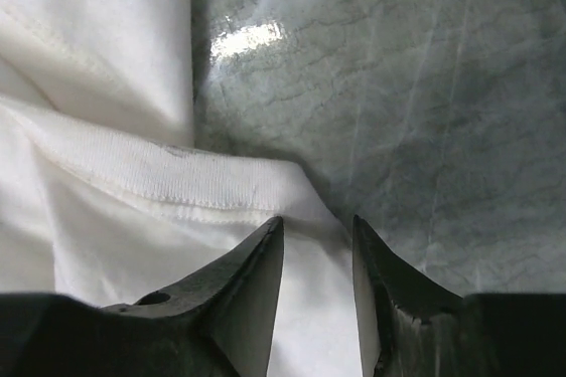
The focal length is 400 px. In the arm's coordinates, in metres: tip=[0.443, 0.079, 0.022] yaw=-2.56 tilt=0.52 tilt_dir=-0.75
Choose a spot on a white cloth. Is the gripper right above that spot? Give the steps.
White cloth: pixel (113, 211)
Spot straight below the gripper: (316, 226)
Offset right in the picture: about -0.075 m
Offset up in the picture: about 0.008 m
Picture right, in the arm's axes = (cos(yaw), sin(yaw)) = (cos(-2.56), sin(-2.56)) = (-0.836, -0.549)
Picture up, in the arm's axes = (-sin(yaw), cos(yaw)) = (0.549, -0.836)
Move = offset right * picture right + offset up * picture up = -0.075 * (-0.836, -0.549) + 0.008 * (0.549, -0.836) = (0.067, 0.034) m
Goal = tip + move = (0.443, 0.079) + (0.067, 0.034) = (0.510, 0.113) m
Distance to move = sqrt(0.067^2 + 0.034^2) = 0.075 m
Lined up (within 0.02 m)? 0.075 >= 0.02, so no
